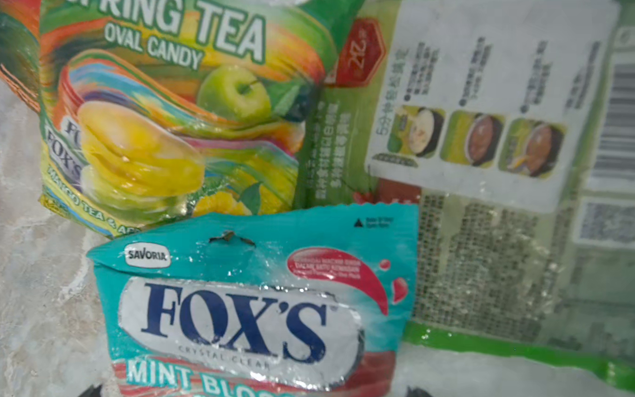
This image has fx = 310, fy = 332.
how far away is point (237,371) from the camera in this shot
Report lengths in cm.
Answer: 10.8 cm
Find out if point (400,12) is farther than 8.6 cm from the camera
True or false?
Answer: True
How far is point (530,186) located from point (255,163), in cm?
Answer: 9.7 cm
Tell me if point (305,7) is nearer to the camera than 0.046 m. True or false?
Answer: False
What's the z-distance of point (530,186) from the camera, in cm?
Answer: 12.5 cm
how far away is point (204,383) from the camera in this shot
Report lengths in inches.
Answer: 4.3 in
